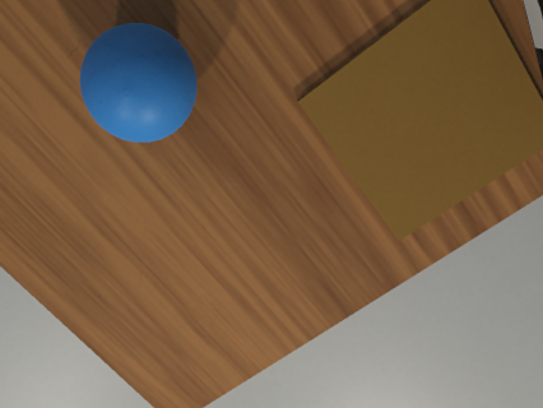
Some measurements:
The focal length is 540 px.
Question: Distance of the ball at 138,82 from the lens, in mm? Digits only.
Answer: 182

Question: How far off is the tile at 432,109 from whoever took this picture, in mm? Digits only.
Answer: 228

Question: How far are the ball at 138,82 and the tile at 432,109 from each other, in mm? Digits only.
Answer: 120

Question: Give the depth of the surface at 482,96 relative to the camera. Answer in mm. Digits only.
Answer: 227

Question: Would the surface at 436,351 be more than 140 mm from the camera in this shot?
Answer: Yes

